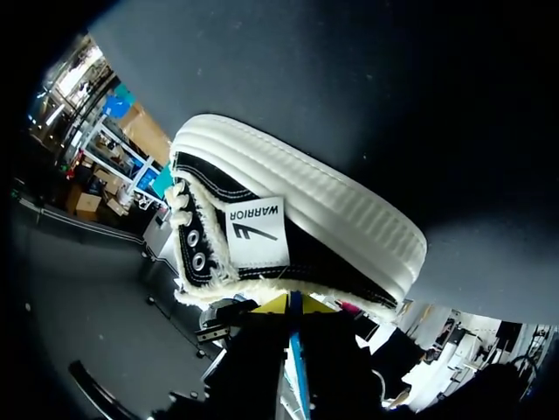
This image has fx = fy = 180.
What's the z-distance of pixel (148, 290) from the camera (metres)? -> 2.678
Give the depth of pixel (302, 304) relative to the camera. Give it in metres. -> 0.092
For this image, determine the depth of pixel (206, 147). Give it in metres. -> 0.112
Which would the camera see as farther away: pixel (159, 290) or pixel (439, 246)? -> pixel (159, 290)
